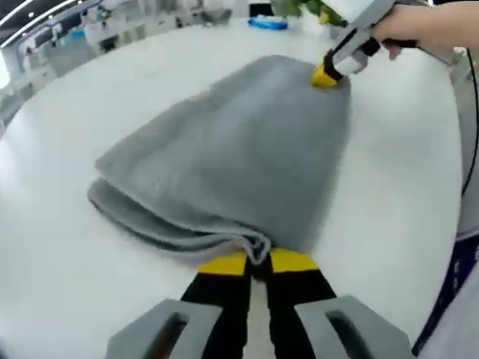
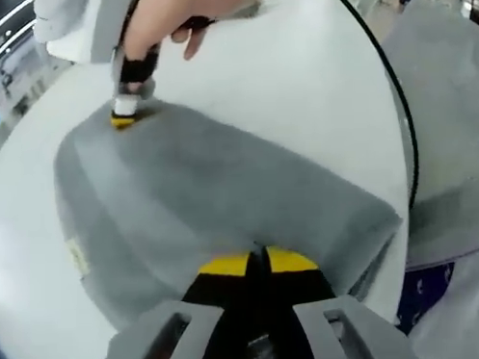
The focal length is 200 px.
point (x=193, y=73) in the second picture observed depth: 0.29 meters
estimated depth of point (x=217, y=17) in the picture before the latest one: 0.71 meters
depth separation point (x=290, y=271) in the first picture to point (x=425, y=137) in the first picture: 0.12 meters
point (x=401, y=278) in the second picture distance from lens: 0.10 meters
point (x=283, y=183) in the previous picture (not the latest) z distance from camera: 0.16 meters
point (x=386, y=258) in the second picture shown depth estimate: 0.11 meters
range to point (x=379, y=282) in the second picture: 0.11 meters
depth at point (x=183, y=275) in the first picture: 0.13 meters
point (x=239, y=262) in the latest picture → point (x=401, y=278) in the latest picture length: 0.12 meters
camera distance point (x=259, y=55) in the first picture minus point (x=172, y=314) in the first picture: 0.35 meters
